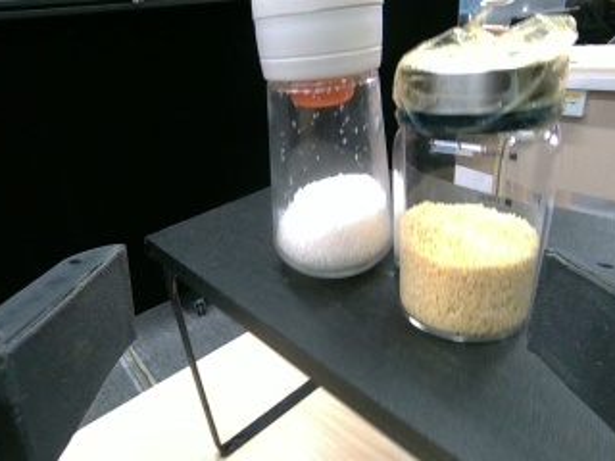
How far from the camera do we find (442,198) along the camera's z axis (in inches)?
6.02

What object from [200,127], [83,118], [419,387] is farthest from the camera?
[200,127]

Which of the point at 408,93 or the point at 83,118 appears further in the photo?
the point at 83,118

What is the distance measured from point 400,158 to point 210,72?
121.4 centimetres

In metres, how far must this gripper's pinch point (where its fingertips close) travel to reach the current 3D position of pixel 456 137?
0.065

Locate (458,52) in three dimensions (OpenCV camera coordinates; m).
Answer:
(0.050, -0.059, 0.140)

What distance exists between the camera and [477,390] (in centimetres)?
15.1

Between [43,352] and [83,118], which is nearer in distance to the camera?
[43,352]

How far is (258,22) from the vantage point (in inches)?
6.96

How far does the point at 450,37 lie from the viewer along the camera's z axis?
149mm

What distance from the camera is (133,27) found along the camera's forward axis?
107.0cm

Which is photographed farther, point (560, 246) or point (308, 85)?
point (560, 246)

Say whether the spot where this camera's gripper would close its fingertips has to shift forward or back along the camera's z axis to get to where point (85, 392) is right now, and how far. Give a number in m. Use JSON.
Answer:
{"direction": "back", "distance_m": 0.039}

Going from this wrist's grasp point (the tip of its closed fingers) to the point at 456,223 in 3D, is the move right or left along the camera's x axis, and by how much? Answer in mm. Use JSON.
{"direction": "right", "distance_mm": 50}

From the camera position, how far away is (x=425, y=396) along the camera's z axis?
0.495 ft

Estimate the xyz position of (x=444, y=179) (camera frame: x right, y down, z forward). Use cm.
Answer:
(4.8, -1.8, 14.9)

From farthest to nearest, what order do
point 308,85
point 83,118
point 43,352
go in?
1. point 83,118
2. point 308,85
3. point 43,352

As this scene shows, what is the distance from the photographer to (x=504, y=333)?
172mm

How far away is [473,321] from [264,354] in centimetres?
35.7

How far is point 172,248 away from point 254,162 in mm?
1223

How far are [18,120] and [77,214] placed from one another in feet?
0.917

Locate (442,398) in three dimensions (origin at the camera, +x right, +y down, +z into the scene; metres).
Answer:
(0.048, 0.060, 0.150)

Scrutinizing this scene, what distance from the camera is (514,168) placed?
14.2 cm

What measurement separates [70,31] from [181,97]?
0.321m

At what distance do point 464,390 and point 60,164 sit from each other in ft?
3.865

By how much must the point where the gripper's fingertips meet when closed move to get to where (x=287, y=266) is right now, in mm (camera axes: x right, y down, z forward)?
(-16, 14, 126)

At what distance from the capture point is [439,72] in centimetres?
13.6
